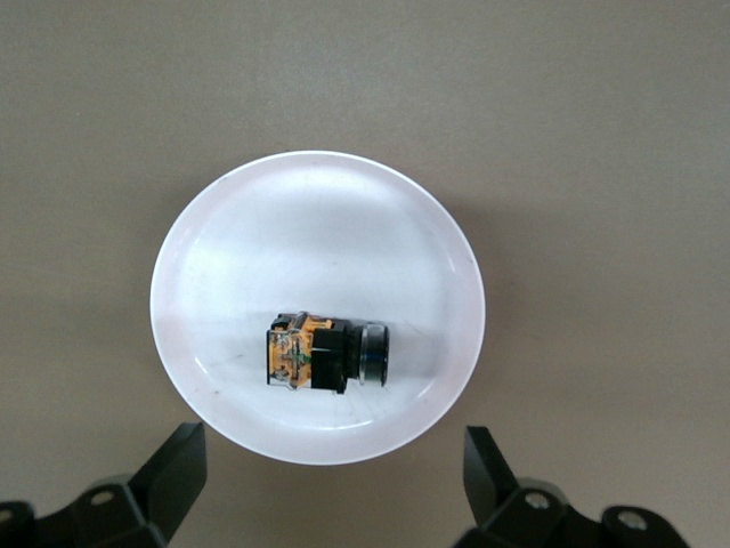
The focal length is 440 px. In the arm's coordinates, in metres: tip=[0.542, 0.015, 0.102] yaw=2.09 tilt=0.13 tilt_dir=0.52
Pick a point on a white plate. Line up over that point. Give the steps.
White plate: at (321, 206)
Spot straight below the gripper: (346, 350)
Offset right in the picture ≈ -0.013 m
Offset up in the picture ≈ 0.076 m
Picture right, in the arm's axes = (cos(yaw), sin(yaw)) = (cos(2.09), sin(2.09)) = (-0.496, 0.868)
Picture up, in the arm's axes = (-sin(yaw), cos(yaw)) = (-0.868, -0.496)
Move = offset right × picture right + offset up × picture up = -0.013 × (-0.496, 0.868) + 0.076 × (-0.868, -0.496) = (-0.060, -0.049) m
Target = tip + move = (0.542, 0.015) + (-0.060, -0.049) = (0.482, -0.034) m
Distance to move = √((-0.060)² + (-0.049)²) = 0.077 m
Lined up before the move (within 0.02 m)? 0.077 ≥ 0.02, so no
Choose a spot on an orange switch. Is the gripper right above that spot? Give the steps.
Orange switch: at (326, 352)
Spot straight below the gripper: (346, 350)
Offset right in the picture ≈ -0.010 m
Offset up in the picture ≈ 0.000 m
Picture right, in the arm's axes = (cos(yaw), sin(yaw)) = (cos(2.09), sin(2.09)) = (-0.496, 0.868)
Picture up, in the arm's axes = (-sin(yaw), cos(yaw)) = (-0.868, -0.496)
Move = offset right × picture right + offset up × picture up = -0.010 × (-0.496, 0.868) + 0.000 × (-0.868, -0.496) = (0.005, -0.009) m
Target = tip + move = (0.542, 0.015) + (0.005, -0.009) = (0.547, 0.006) m
Distance to move = √(0.005² + (-0.009)²) = 0.010 m
Lined up (within 0.02 m)? 0.010 < 0.02, so yes
